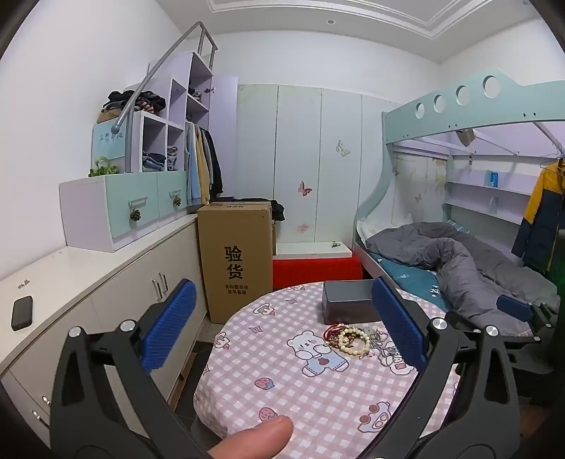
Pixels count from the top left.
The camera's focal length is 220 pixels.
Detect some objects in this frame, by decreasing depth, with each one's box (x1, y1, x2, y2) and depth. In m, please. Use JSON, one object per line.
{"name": "hanging clothes", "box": [201, 130, 223, 199], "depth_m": 1.678}
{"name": "hanging clothes", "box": [195, 125, 210, 205], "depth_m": 1.385}
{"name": "hanging clothes", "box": [185, 121, 201, 205], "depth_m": 1.291}
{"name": "large cardboard box", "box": [197, 202, 273, 323], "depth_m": 1.257}
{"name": "folded clothes pile", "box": [167, 146, 178, 171], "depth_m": 1.191}
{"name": "folded clothes pile", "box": [142, 152, 166, 172], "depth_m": 0.895}
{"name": "folded clothes pile", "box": [97, 90, 166, 123], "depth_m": 0.830}
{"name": "dark gray box", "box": [322, 280, 382, 325], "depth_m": 0.429}

